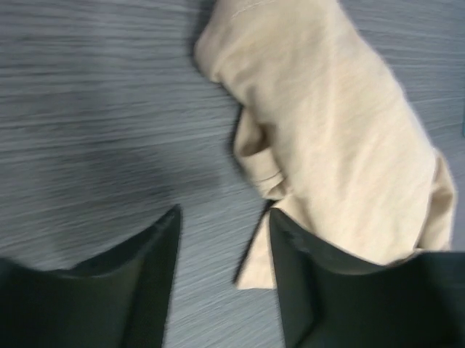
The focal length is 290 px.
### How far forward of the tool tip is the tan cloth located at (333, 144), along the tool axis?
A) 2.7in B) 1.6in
B) 1.6in

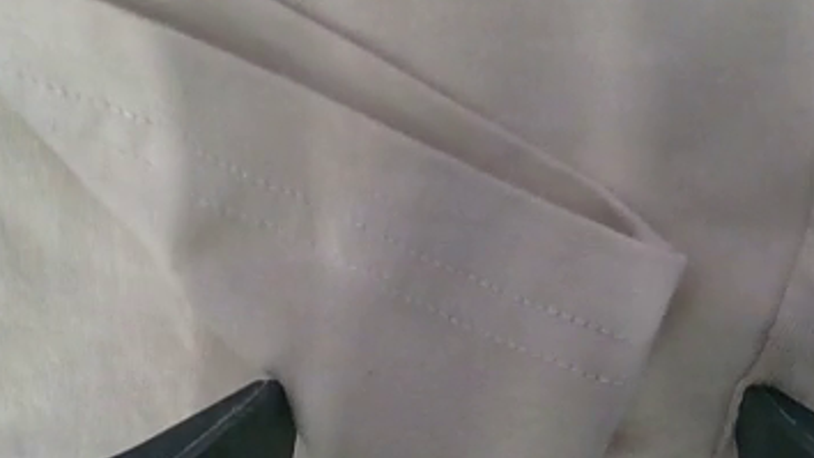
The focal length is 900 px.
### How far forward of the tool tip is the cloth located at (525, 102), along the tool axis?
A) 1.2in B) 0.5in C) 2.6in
A) 1.2in

